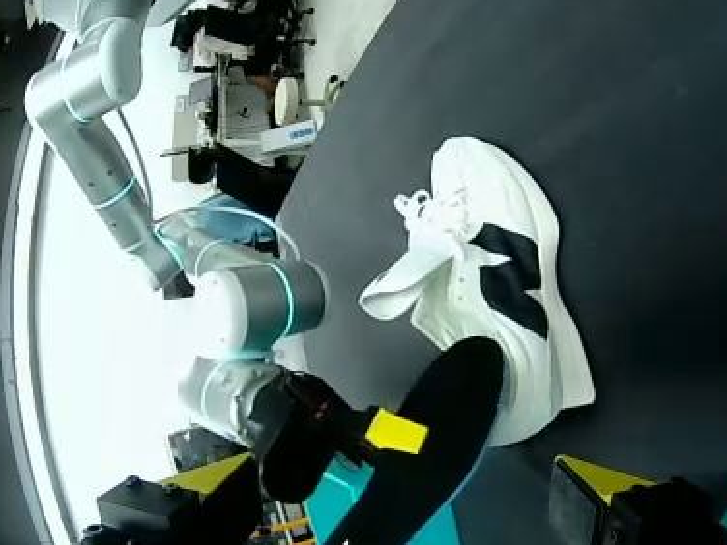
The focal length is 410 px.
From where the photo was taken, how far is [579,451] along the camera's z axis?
31.1cm

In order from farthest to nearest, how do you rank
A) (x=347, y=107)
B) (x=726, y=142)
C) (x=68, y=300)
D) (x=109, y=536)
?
(x=68, y=300) → (x=347, y=107) → (x=726, y=142) → (x=109, y=536)

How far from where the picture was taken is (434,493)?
0.231 meters

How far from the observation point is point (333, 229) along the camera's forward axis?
0.810 metres

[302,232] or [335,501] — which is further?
[302,232]

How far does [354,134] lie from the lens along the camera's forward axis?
68.9 centimetres

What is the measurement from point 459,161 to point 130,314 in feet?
10.659

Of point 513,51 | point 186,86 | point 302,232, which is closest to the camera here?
point 513,51

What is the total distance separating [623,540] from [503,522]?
1.492 feet

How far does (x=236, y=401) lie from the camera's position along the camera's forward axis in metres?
0.389

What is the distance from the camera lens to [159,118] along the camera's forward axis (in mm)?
3493

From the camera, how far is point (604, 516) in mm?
60

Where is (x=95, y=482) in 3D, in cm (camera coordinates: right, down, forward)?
(-217.1, 155.5, 238.9)

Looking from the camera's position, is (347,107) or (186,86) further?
(186,86)

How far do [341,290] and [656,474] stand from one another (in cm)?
64.3

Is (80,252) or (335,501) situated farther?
(80,252)

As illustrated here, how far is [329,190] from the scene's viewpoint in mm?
814

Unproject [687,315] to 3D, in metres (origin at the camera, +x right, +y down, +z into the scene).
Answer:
(0.227, 0.026, 0.221)

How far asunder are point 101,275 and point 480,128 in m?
3.405

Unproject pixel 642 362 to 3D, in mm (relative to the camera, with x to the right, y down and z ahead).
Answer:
(214, 66, 255)

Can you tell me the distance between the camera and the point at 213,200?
238.2cm

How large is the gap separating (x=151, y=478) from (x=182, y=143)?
2907mm

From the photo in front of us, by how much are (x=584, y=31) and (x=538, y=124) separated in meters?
0.102
